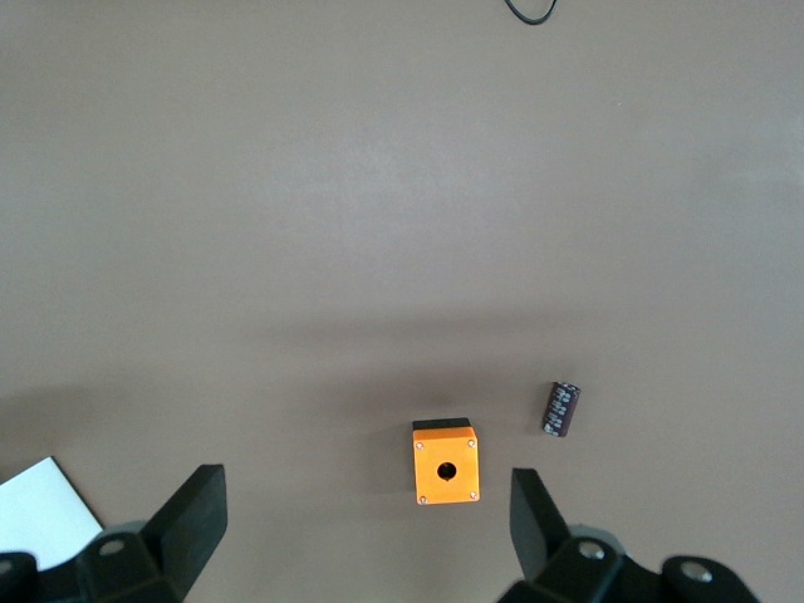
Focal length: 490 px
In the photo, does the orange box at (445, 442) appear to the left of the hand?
no
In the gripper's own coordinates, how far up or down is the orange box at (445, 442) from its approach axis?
down 14.3 cm
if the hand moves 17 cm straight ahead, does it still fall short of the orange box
yes
